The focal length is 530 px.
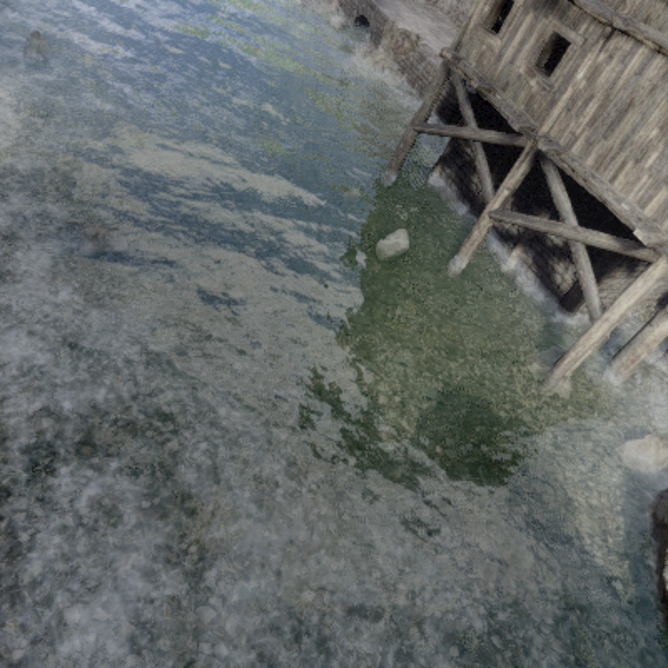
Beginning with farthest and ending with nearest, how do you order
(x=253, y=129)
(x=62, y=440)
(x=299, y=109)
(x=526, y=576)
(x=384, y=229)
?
(x=299, y=109) → (x=253, y=129) → (x=384, y=229) → (x=526, y=576) → (x=62, y=440)

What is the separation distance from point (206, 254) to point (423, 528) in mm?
8561

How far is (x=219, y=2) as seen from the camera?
28.1 metres

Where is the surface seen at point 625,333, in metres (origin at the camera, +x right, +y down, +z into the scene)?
(8.89, -0.02, 16.73)

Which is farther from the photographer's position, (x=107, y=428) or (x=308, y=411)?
(x=308, y=411)

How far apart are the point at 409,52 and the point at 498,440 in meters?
23.0

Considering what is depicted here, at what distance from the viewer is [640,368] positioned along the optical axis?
1571 centimetres

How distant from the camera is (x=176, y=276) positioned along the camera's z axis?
42.5 feet

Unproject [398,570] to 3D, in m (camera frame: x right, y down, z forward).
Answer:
(1.12, 4.21, 9.51)

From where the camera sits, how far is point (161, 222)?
1427 centimetres

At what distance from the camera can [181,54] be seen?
881 inches

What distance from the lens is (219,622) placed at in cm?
792

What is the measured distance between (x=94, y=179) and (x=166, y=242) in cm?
297

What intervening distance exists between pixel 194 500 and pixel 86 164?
10.7 meters

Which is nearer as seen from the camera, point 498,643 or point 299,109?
point 498,643

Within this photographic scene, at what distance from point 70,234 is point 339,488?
8.69 meters

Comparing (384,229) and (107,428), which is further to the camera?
(384,229)

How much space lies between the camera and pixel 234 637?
7845 millimetres

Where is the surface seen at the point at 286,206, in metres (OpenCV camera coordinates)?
(-1.54, -4.01, 16.84)

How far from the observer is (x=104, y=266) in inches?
485

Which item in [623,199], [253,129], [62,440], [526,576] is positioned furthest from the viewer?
[253,129]

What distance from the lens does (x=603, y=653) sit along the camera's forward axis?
9.60 m

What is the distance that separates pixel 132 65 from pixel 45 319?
14.1 m
